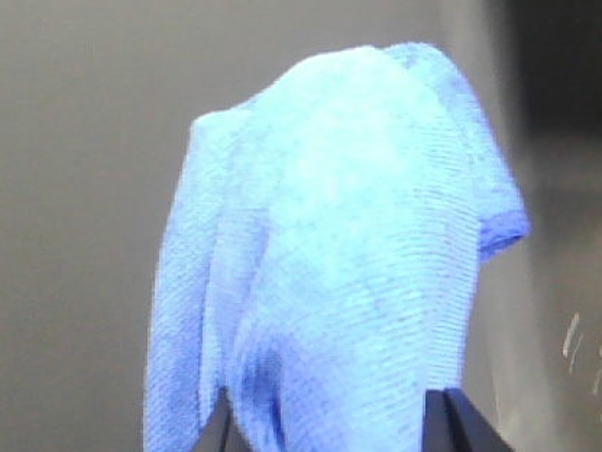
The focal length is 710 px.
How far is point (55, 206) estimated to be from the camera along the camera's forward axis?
1.071ft

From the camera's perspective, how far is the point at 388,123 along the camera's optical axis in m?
0.124

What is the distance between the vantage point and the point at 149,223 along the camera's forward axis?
32.4cm

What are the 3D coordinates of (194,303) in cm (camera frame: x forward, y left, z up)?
(13.8, 2.0, -1.5)

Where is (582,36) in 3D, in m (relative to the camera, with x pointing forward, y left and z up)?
(0.559, -0.220, 0.147)

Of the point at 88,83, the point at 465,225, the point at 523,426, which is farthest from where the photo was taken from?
the point at 88,83

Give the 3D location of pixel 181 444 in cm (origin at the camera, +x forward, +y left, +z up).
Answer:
(13.2, 2.2, -4.0)

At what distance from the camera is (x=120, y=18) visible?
0.402m

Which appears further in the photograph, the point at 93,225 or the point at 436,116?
the point at 93,225

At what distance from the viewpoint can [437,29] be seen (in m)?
0.412

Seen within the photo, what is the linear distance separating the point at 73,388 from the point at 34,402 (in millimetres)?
14

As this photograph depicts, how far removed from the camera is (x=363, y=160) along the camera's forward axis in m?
0.116

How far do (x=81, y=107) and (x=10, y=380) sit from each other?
0.469ft

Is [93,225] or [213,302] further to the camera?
[93,225]

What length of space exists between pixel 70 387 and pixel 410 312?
0.678ft

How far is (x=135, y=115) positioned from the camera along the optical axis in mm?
361

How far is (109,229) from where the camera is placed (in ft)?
1.052

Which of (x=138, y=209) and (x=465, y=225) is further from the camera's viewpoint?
(x=138, y=209)

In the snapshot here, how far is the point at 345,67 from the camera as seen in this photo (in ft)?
0.448

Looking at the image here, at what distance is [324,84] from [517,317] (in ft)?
0.675

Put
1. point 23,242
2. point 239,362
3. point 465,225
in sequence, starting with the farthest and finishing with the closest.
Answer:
point 23,242 → point 465,225 → point 239,362

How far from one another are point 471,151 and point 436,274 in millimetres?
43
